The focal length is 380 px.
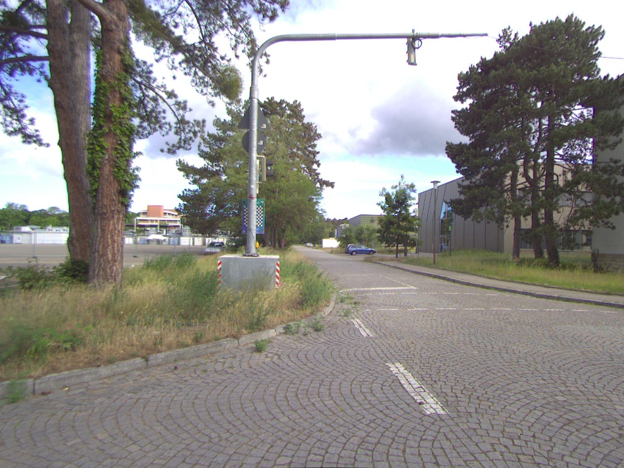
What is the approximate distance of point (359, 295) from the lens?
37.0 feet

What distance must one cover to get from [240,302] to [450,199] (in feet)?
86.9

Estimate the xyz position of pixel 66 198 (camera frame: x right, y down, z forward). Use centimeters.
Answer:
(-587, -81, 954)

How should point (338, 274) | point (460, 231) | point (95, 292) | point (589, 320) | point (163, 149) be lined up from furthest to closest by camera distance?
point (460, 231) → point (338, 274) → point (163, 149) → point (95, 292) → point (589, 320)

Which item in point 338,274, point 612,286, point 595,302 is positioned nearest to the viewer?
point 595,302

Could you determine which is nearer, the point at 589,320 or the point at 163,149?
the point at 589,320

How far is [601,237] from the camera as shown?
2653 centimetres

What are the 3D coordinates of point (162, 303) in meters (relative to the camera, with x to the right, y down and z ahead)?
(-2.56, 1.14, 6.72)

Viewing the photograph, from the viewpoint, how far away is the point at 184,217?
43.2 metres

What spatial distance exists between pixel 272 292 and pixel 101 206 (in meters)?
4.35

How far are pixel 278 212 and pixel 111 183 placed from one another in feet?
110

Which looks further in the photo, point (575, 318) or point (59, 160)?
point (59, 160)

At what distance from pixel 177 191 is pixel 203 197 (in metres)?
5.17

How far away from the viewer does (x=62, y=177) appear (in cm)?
943

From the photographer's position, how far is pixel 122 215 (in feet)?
29.9

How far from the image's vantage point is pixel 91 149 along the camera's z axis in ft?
28.3

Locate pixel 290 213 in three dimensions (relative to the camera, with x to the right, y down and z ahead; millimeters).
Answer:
(-2098, -1911, 37871)

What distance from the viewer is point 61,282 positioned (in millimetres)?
8963

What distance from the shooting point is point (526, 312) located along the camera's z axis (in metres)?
8.26

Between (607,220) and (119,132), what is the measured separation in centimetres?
2508

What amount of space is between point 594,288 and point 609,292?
1.85 feet

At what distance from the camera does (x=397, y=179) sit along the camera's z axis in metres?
37.2

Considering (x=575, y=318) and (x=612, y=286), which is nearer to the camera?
(x=575, y=318)
